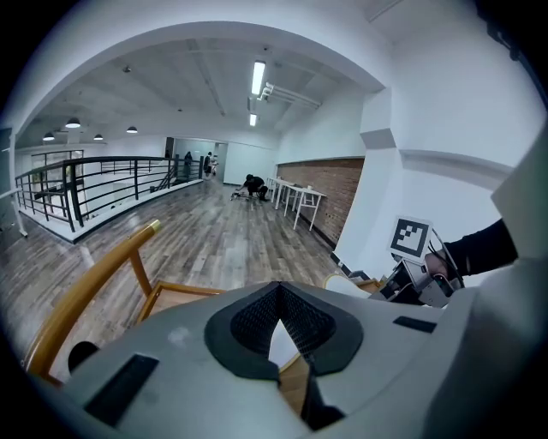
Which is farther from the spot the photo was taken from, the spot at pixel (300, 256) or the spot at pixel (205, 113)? Looks like the spot at pixel (205, 113).
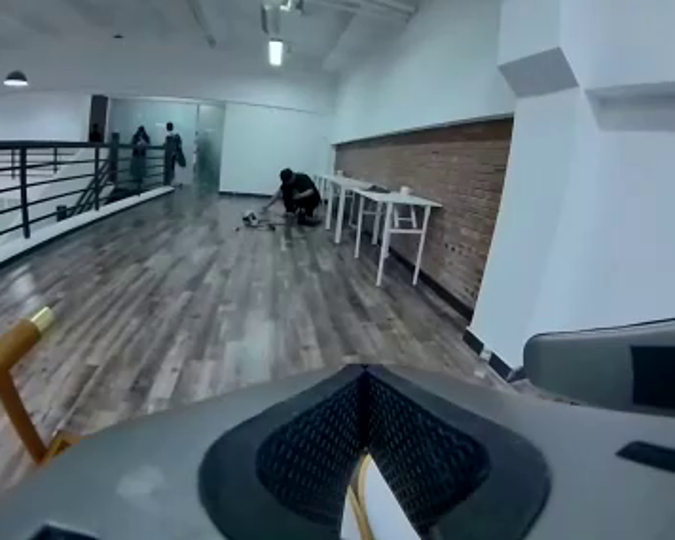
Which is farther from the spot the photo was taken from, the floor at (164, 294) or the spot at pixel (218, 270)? Looks like the spot at pixel (218, 270).
